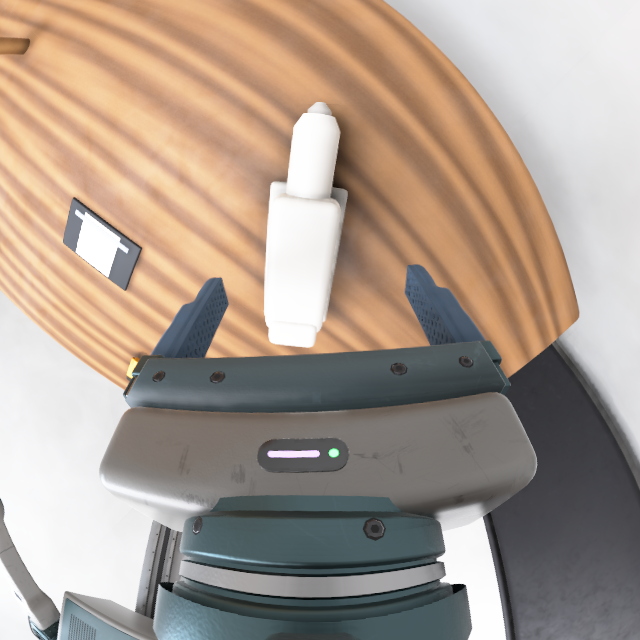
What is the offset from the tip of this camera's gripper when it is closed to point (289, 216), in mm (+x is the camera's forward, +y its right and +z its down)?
(8, -17, -46)

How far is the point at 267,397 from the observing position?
2.62 inches

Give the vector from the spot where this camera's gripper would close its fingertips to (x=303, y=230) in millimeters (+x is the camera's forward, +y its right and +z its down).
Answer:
(14, -8, -38)

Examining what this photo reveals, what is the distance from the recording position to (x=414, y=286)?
0.472 feet

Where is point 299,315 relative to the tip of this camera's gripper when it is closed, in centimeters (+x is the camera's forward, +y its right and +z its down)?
(5.3, -1.3, 1.8)

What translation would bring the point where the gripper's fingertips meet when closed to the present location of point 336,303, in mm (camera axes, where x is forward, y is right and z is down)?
(109, 20, 5)

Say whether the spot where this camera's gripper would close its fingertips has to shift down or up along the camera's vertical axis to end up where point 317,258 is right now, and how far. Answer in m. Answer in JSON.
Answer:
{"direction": "up", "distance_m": 0.021}

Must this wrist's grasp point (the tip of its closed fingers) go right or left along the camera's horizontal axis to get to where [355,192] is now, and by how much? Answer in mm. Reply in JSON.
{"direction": "right", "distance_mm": 32}

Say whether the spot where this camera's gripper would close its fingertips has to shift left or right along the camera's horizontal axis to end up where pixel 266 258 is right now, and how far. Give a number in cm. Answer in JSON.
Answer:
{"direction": "left", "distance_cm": 4.4}

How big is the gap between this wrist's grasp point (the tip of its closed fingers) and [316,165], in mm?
78

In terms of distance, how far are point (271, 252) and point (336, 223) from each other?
0.162 ft

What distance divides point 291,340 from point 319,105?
7.10 inches

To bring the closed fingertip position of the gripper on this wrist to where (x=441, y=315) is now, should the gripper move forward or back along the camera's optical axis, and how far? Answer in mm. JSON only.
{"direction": "back", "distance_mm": 51}

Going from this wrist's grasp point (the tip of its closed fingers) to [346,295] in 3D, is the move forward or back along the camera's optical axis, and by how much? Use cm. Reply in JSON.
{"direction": "forward", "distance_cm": 10.4}

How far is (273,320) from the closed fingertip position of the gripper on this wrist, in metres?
0.069

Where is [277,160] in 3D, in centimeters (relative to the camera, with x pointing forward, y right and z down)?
(19.1, -3.4, -12.7)

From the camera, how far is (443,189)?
203 millimetres

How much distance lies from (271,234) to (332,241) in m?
0.042

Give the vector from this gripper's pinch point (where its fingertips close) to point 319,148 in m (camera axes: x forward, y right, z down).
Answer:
(-0.010, 0.003, -0.088)

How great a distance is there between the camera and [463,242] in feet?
0.758
